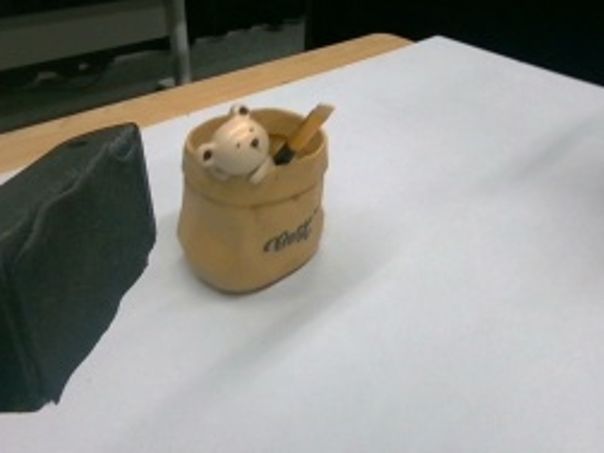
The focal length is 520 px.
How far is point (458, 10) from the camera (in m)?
1.299
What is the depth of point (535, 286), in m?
0.313
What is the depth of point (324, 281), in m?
0.304
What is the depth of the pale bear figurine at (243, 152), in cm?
24.8
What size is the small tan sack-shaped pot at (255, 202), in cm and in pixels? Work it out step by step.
Real size ≈ 10.7 cm
Opposite edges: (247, 292), (259, 108)
Size in the image = √((259 − 247)² + (292 − 108)²) = 184 px
